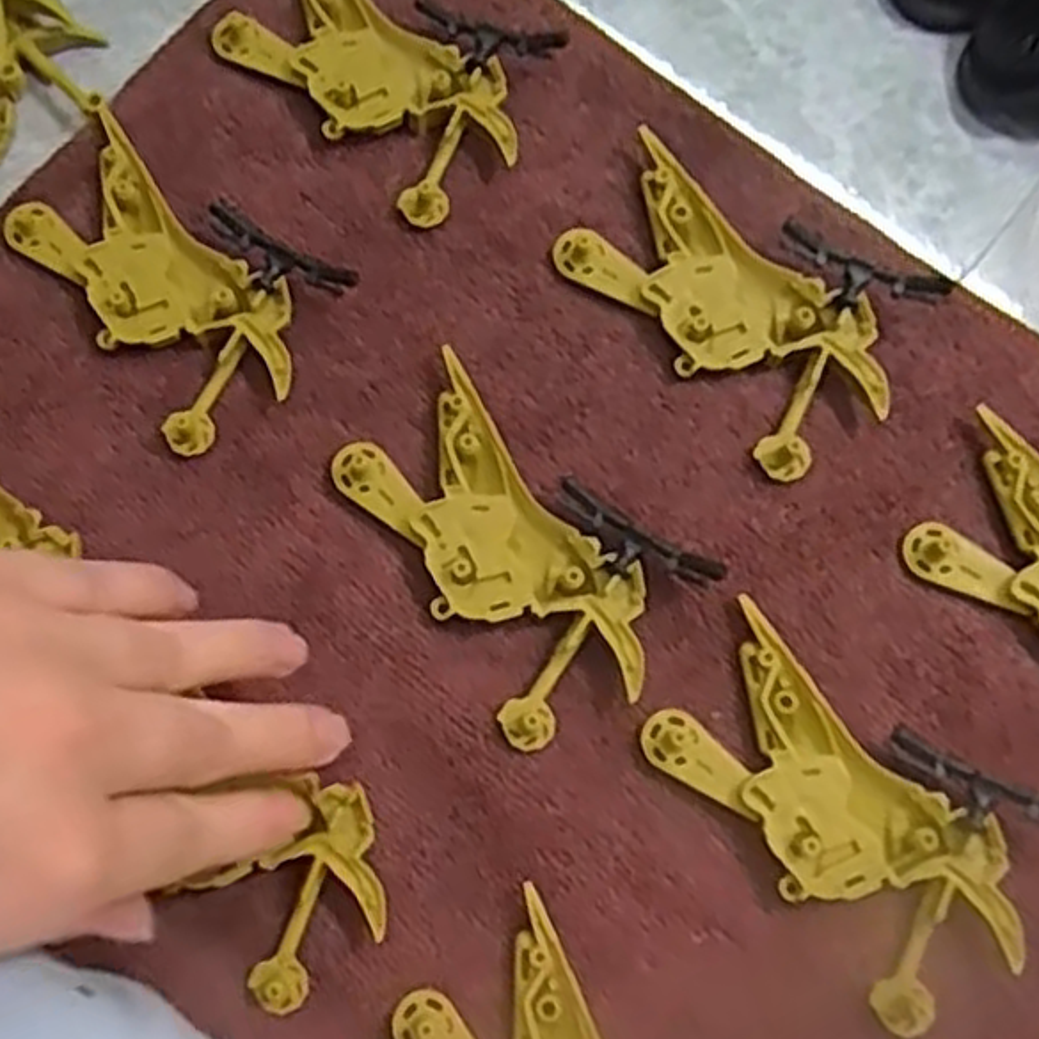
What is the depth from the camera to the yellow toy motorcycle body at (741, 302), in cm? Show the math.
Opposite edges: (638, 179), (886, 418)
Actual size parallel to the image plane ≈ 10.0 cm
Size in the image = √((886 - 638)² + (418 - 179)²) = 344 px
Focal length ≈ 1130 px
Depth = focal length × actual size / size in the image = 1130 × 10.0 / 344 = 32.8 cm
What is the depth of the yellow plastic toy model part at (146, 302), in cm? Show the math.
Opposite edges: (95, 111), (291, 362)
Actual size parallel to the image plane ≈ 9.4 cm
Size in the image = √((291 - 95)² + (362 - 111)²) = 318 px
Depth = focal length × actual size / size in the image = 1130 × 9.4 / 318 = 33.4 cm
